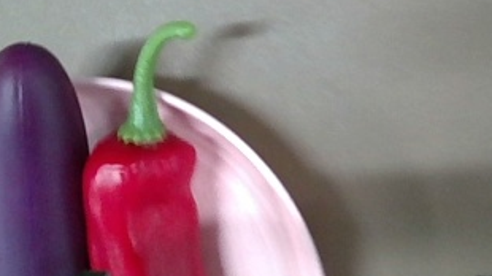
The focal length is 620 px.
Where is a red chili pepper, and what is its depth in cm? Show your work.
Position in the image: (138, 173)
Endpoints: (87, 238), (198, 228)
Size in the image = √((198 − 87)² + (238 − 228)²) = 111 px
Actual size ≈ 4.2 cm
Depth = focal length × actual size / size in the image = 620 × 4.2 / 111 = 23.5 cm
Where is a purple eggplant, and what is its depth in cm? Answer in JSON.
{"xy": [32, 138], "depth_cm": 22.0}
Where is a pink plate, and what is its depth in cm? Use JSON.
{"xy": [265, 268], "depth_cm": 26.5}
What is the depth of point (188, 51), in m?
0.269
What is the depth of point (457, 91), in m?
0.251
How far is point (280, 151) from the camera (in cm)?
26.6
